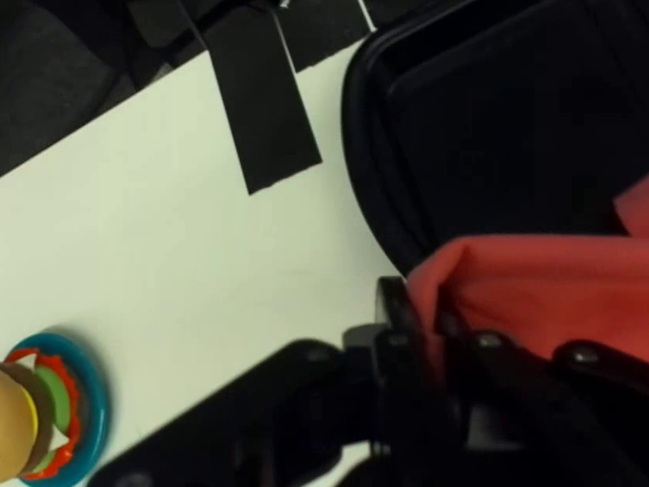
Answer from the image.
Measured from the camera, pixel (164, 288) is 0.352 m away.
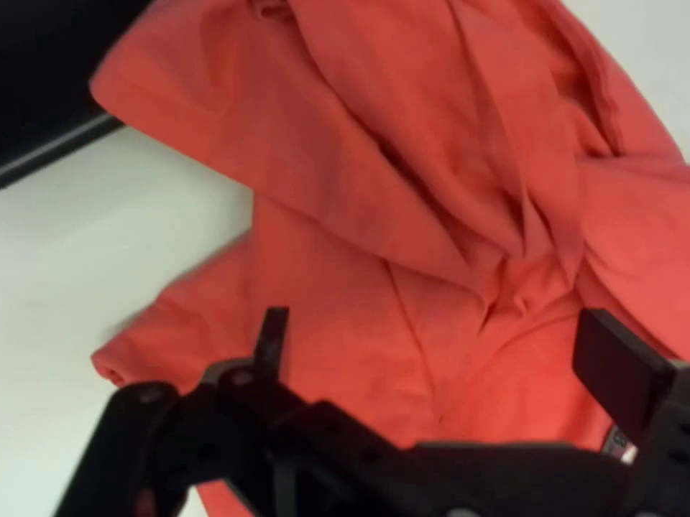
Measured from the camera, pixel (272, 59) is 0.245 m away.
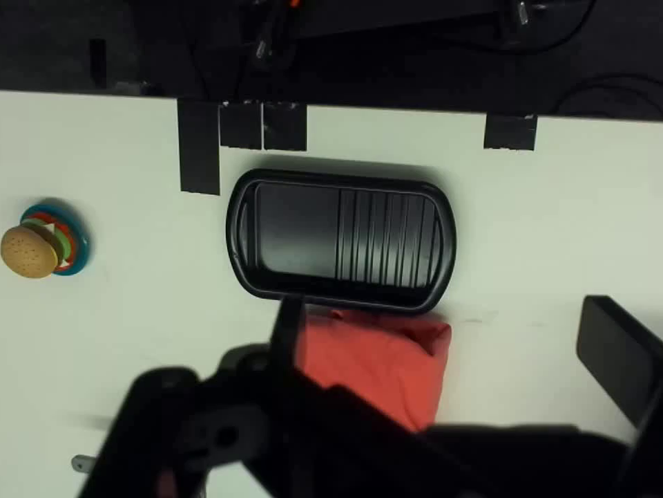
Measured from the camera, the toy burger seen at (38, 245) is 0.603 m away.
